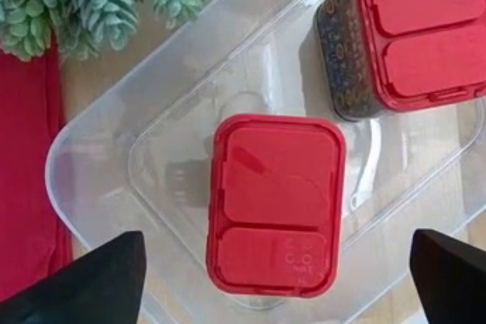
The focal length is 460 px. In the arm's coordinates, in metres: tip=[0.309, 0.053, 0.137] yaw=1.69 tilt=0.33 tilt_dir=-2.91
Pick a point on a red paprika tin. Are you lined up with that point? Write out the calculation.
Red paprika tin: at (276, 176)
Going straight down, the gripper lands at: (272, 216)
Gap right in the picture ≈ 0.001 m
Gap up in the picture ≈ 0.015 m
Picture right, in the arm's axes = (cos(yaw), sin(yaw)) = (cos(1.69), sin(1.69)) = (-0.119, 0.993)
Picture up, in the arm's axes = (-sin(yaw), cos(yaw)) = (-0.993, -0.119)
Move = gap right × picture right + gap up × picture up = 0.001 × (-0.119, 0.993) + 0.015 × (-0.993, -0.119) = (-0.015, -0.001) m
Target = tip + move = (0.309, 0.053) + (-0.015, -0.001) = (0.294, 0.052) m
Length of the move = √((-0.015)² + (-0.001)²) = 0.015 m
Lined up (within 0.02 m)? 0.015 < 0.02, so yes
